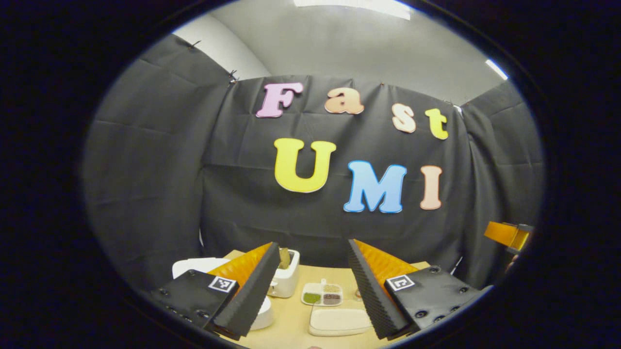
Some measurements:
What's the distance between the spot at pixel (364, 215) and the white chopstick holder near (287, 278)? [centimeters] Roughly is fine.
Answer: roughly 57cm
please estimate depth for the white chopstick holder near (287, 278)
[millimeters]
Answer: Estimated at 439mm.
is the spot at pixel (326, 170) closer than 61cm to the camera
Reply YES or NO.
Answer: NO
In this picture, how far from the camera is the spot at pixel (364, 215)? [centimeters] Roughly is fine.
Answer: Somewhere near 82cm.
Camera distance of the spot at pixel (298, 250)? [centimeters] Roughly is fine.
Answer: About 86cm.
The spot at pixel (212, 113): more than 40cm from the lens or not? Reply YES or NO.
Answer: YES
